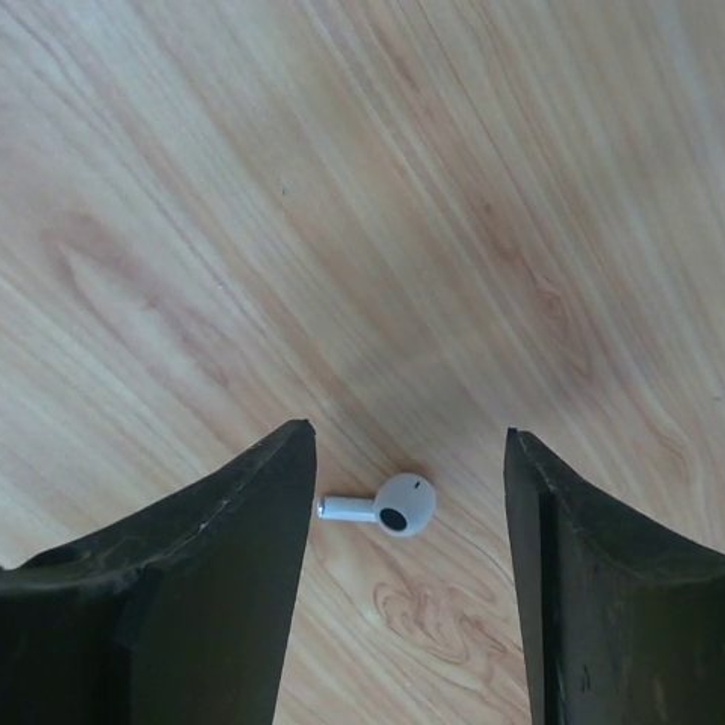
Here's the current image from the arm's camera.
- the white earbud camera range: 16 centimeters
